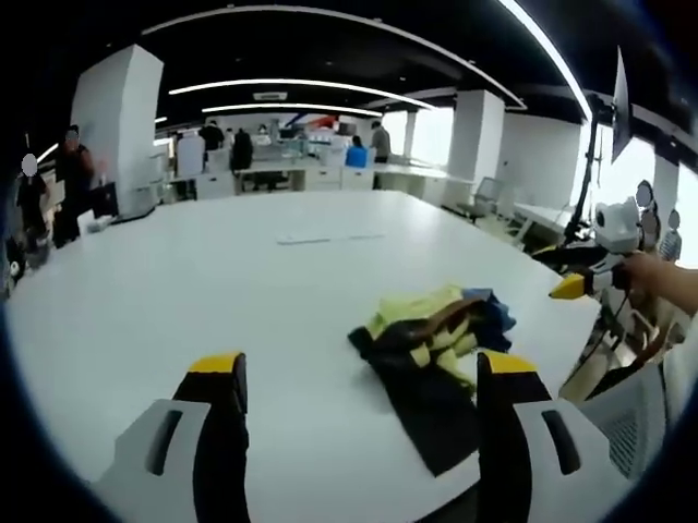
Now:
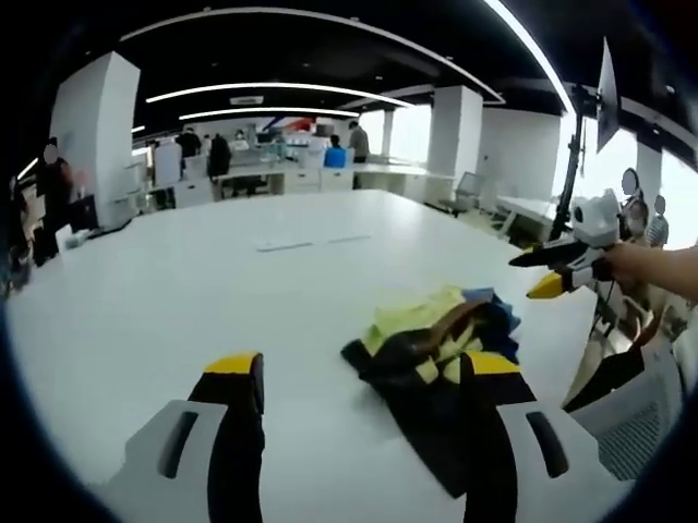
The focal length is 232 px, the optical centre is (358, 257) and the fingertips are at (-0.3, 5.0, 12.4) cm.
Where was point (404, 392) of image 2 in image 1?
[398, 374]
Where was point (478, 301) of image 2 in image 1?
[474, 299]
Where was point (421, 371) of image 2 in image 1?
[415, 355]
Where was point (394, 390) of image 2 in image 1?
[390, 371]
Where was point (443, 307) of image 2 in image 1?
[441, 302]
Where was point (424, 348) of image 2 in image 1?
[420, 334]
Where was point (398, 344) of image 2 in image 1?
[398, 331]
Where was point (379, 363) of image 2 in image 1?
[379, 347]
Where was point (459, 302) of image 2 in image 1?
[457, 299]
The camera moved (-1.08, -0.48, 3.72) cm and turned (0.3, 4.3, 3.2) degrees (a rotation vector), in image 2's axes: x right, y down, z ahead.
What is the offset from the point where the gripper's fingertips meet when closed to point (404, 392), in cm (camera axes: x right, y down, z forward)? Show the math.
Same point in image 1: (398, 374)
Lens distortion: too large to triangulate
Estimated depth: about 19.5 cm
Right of the camera: about 4.4 cm
Down from the camera: about 13.2 cm
Offset = (right, down, depth) - fingertips = (4.4, 13.2, 19.5) - (-0.3, 5.0, 12.4) = (4.7, 8.2, 7.1) cm
Between the fingers? no
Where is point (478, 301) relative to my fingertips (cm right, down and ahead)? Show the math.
Same point in image 1: (474, 299)
Lens distortion: noticeable, but triangulation still works here
With the camera's turn undone = (474, 299) rotated by (-0.3, -4.3, -3.2) degrees = (455, 293)
Shift in x = 455 - 478 = -23 px
Pixels from centre = 455 - 358 = 97 px
Depth = (focal length * move right - pixels from centre * move ahead) / shift = (232 * (-1.08) - 97 * 3.72) / (-23) = (-250.56 - 360.84) / (-23) = -611.4 / (-23) = 26.6 cm
Right of the camera: about 15.4 cm
Down from the camera: about 5.7 cm
Offset = (right, down, depth) - fingertips = (15.4, 5.7, 26.6) - (-0.3, 5.0, 12.4) = (15.7, 0.7, 14.2) cm
Between the fingers? no
